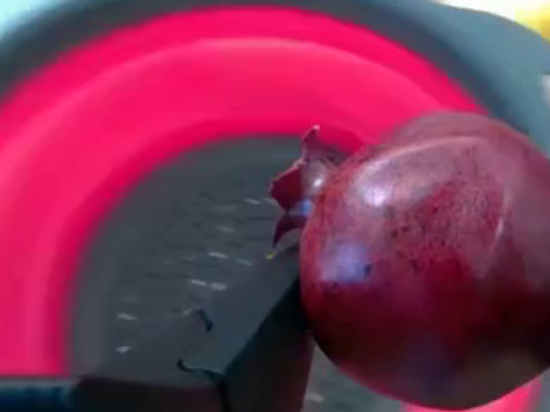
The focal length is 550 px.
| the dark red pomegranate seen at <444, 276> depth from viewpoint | 66 mm |
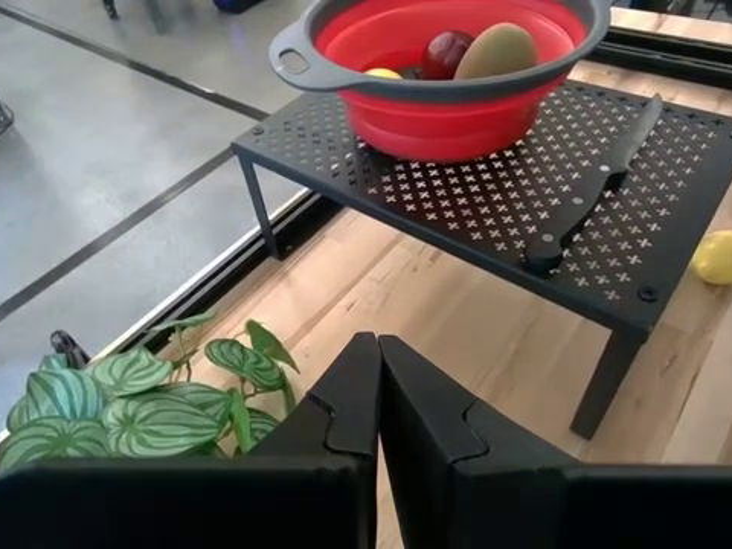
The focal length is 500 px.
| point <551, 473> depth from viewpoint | 38 mm |
